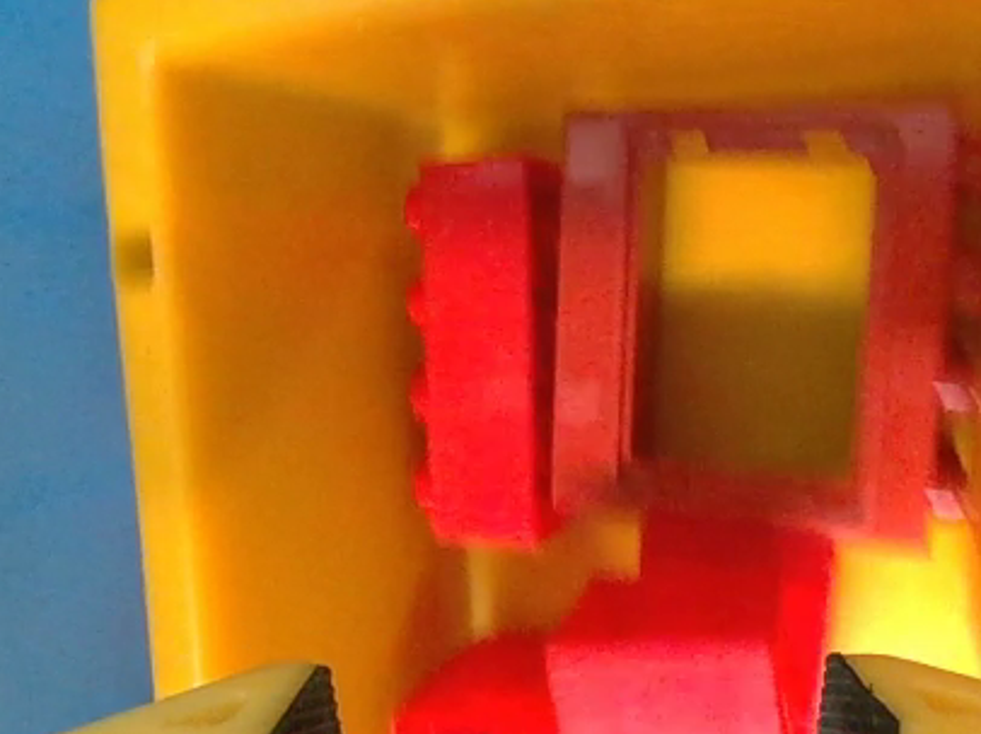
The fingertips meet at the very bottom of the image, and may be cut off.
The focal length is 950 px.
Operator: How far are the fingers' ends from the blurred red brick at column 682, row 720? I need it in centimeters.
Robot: 4 centimeters.
